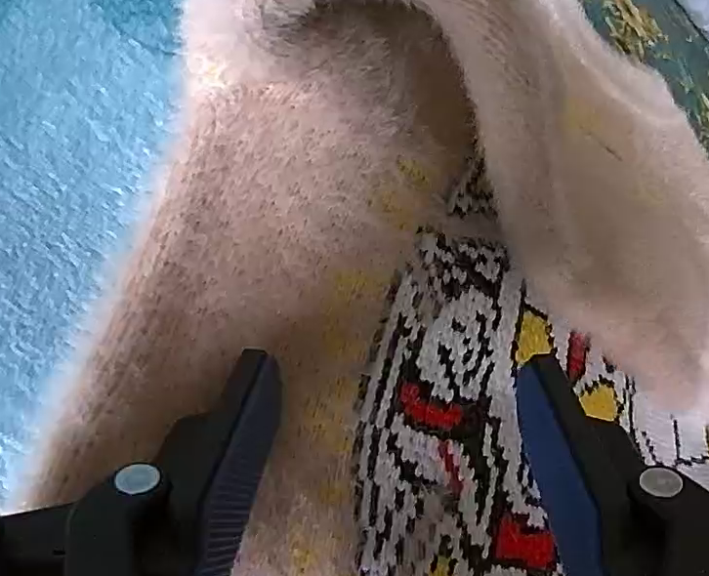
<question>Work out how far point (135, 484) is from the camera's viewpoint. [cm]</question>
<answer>Roughly 7.9 cm</answer>
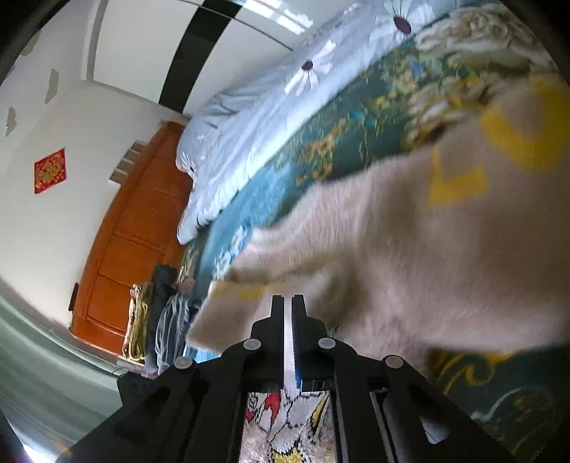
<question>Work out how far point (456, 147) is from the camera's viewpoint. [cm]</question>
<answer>Roughly 8.2 cm</answer>
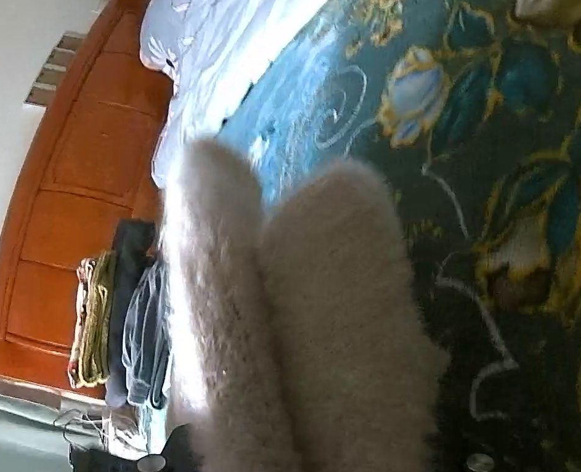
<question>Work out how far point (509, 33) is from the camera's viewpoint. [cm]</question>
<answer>Roughly 14.8 cm</answer>
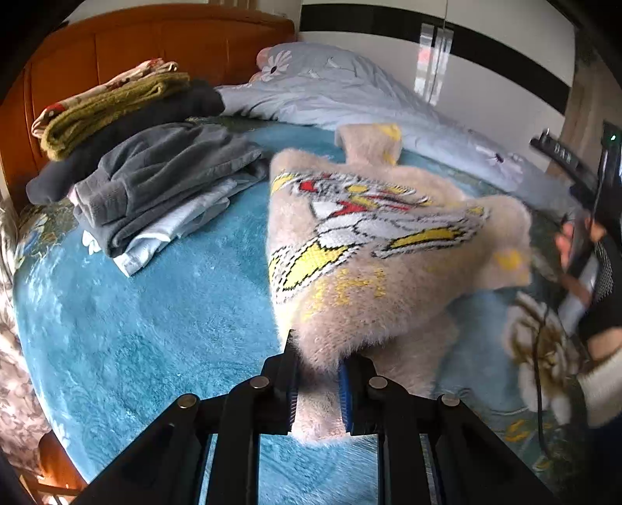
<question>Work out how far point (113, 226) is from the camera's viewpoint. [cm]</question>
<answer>Roughly 15.4 cm</answer>
